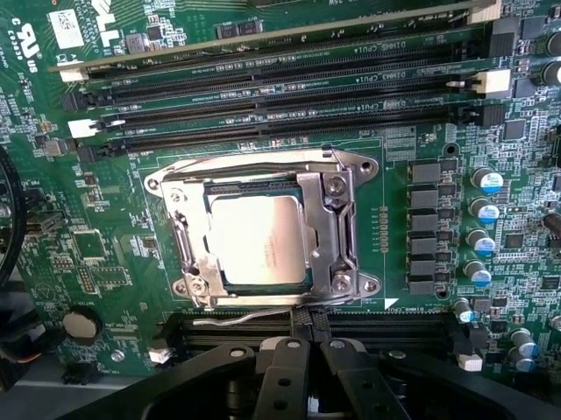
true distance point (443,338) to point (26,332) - 0.233 meters
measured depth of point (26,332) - 0.206 meters
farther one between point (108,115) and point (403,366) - point (108,115)
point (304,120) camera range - 0.134 meters
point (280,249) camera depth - 0.150 meters
